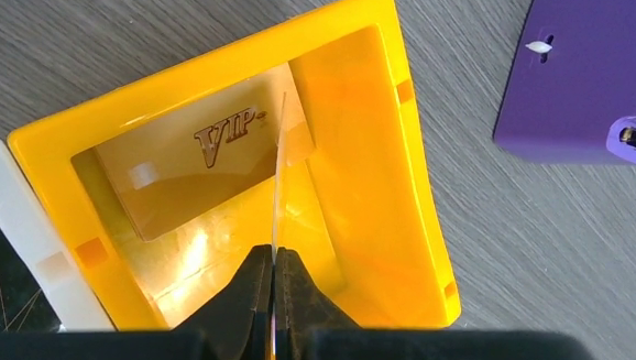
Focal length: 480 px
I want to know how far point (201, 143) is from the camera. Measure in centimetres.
17.8 cm
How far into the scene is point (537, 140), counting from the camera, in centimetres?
29.1 cm
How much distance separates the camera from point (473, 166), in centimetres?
31.1 cm
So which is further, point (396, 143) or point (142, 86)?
point (396, 143)
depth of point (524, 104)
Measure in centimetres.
29.9 cm
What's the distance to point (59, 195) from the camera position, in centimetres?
11.2 cm
